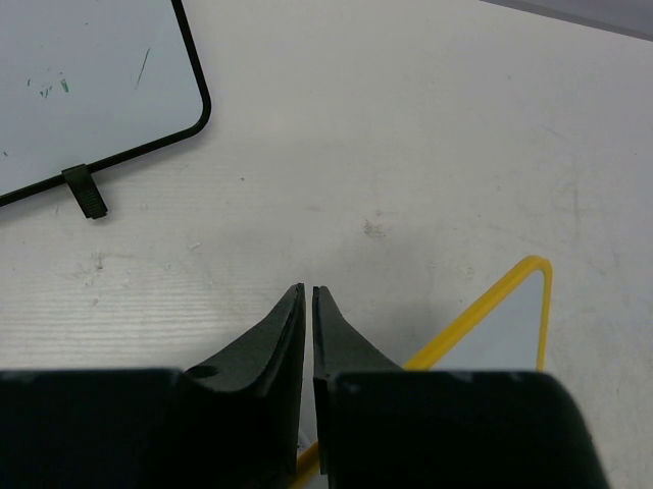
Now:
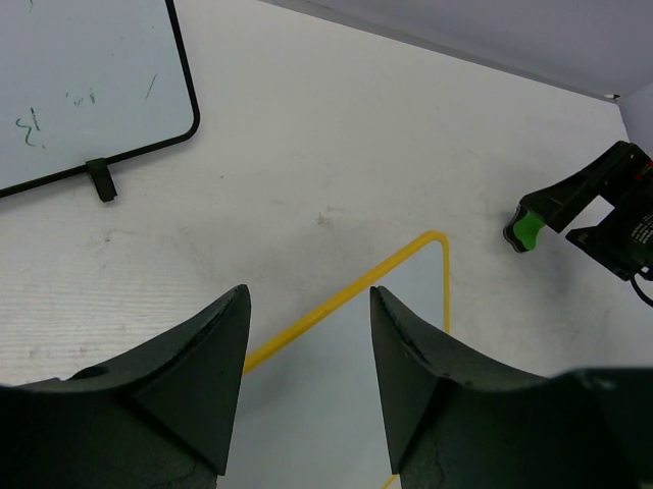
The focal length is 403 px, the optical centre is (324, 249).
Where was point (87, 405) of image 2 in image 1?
on the gripper
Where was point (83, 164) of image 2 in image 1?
[59, 174]
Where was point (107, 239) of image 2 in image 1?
[99, 267]
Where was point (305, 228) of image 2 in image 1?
[349, 240]
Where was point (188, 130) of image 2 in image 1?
[196, 122]
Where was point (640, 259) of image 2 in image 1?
moved
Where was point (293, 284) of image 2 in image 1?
hidden
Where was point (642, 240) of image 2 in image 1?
moved
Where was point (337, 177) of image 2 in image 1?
[387, 172]
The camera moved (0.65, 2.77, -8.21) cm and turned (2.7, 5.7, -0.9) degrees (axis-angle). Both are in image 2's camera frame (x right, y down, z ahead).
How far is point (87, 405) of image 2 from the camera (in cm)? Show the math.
Match in image 1: it moves with the camera, so can't triangulate
Depth by eye: about 4.8 cm
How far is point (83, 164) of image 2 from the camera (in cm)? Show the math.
Match in image 1: (59, 174)
Lens distortion: small
Corrected for the turn = (59, 174) rotated by (-2.7, -5.7, 0.9) degrees = (1, 184)
Shift in x = 1 - 83 = -82 px
Pixels from centre = 1 - 324 = -323 px
Depth = (focal length * move right - pixels from centre * move ahead) / shift = (403 * 0.65 - (-323) * (-8.21)) / (-82) = (261.95 - 2651.83) / (-82) = -2389.88 / (-82) = 29.1 cm
